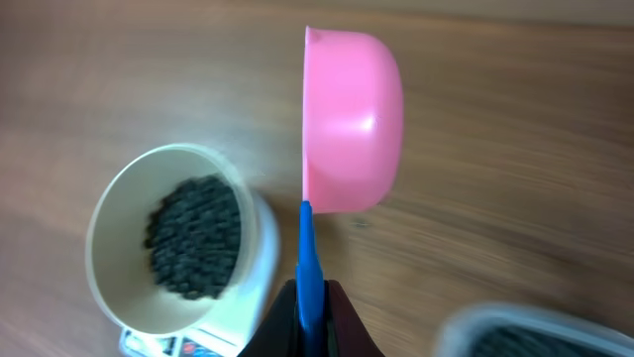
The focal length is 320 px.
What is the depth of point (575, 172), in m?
0.304
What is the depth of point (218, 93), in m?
0.432
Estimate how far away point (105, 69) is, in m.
0.498
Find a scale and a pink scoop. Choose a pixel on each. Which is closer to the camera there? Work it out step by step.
Scale: pixel (221, 336), depth ≈ 33.2 cm
Pink scoop: pixel (353, 90), depth ≈ 11.7 cm
Compare the depths: 11.7 < 33.2
Answer: pink scoop
